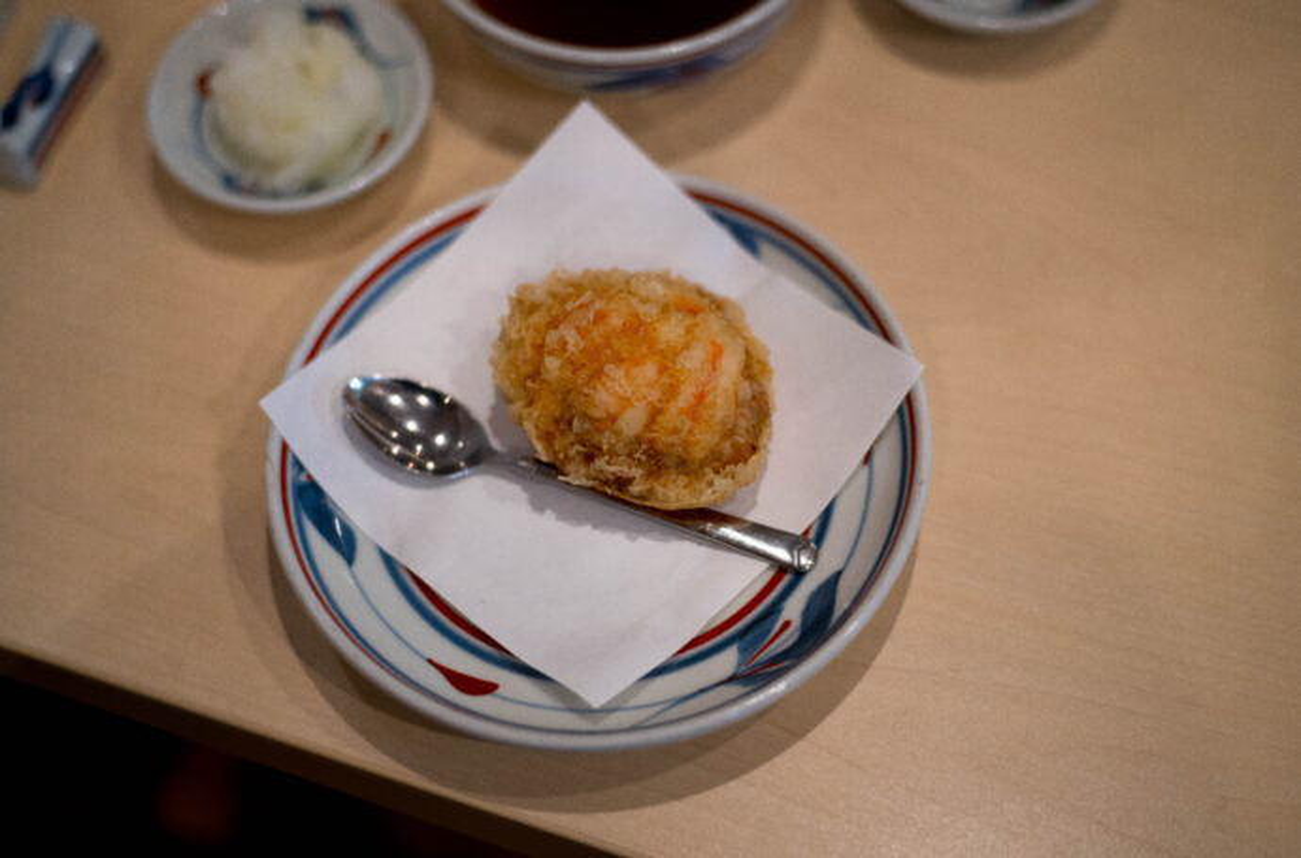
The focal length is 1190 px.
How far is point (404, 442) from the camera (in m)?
0.353
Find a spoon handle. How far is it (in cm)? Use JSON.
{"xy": [700, 521], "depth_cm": 34.2}
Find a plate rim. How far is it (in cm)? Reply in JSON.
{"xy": [623, 734], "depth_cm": 30.0}
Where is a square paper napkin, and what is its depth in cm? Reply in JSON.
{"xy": [557, 534], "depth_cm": 34.9}
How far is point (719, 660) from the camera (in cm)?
32.5
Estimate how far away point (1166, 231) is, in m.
0.396
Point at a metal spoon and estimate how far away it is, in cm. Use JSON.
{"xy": [468, 447], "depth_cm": 35.9}
